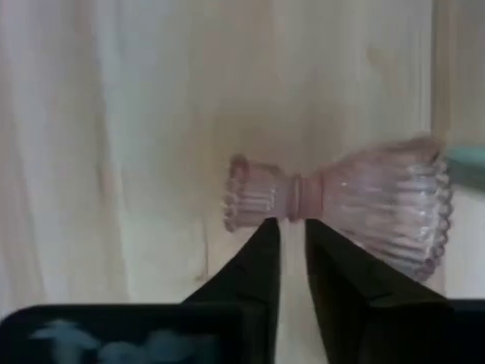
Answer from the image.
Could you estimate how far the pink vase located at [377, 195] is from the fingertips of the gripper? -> 6.8 centimeters
